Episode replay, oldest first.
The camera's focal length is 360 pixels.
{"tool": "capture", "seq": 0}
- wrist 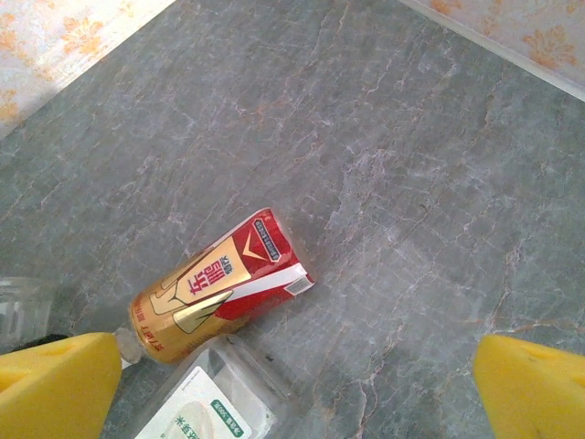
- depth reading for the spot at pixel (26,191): 44 cm.
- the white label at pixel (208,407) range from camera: 24 cm.
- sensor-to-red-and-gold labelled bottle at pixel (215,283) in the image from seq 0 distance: 26 cm.
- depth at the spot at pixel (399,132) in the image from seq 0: 35 cm.
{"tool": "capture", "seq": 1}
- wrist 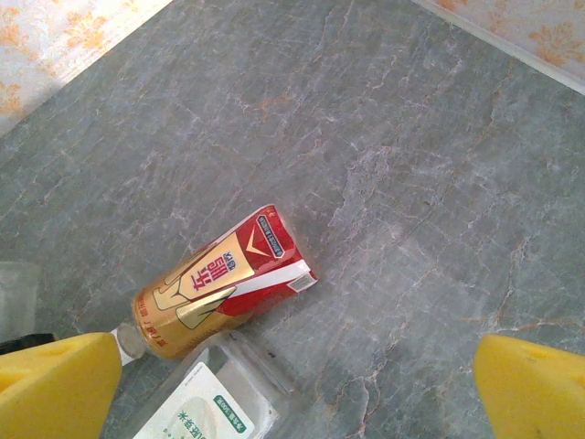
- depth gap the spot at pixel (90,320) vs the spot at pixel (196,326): 9 cm.
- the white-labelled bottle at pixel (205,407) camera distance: 24 cm.
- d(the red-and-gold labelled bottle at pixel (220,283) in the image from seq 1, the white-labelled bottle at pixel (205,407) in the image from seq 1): 8 cm.
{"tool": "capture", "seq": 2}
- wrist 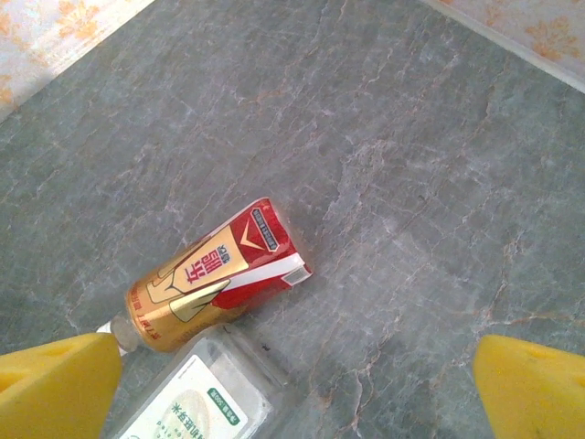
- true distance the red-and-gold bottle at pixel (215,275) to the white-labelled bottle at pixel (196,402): 9 cm.
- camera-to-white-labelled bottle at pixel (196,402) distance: 24 cm.
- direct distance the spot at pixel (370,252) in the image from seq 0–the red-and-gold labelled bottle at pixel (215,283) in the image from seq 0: 13 cm.
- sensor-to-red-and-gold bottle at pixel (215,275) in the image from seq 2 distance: 26 cm.
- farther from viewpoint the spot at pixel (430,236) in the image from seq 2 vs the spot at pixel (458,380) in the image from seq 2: The spot at pixel (430,236) in the image from seq 2.
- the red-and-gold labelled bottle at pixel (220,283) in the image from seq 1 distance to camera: 26 cm.
